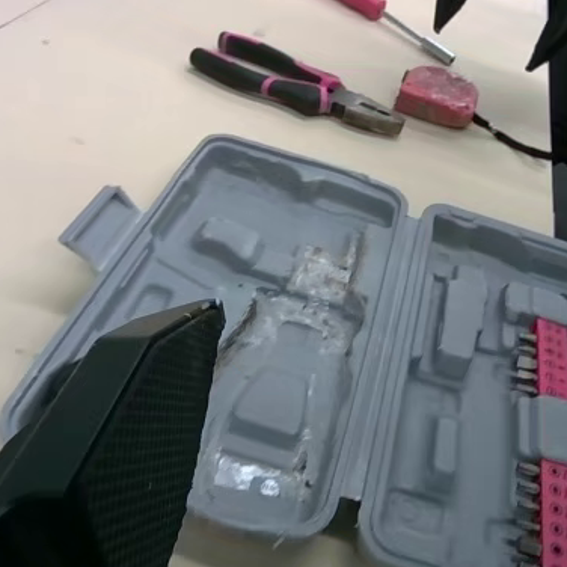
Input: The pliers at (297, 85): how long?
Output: ~151 mm.
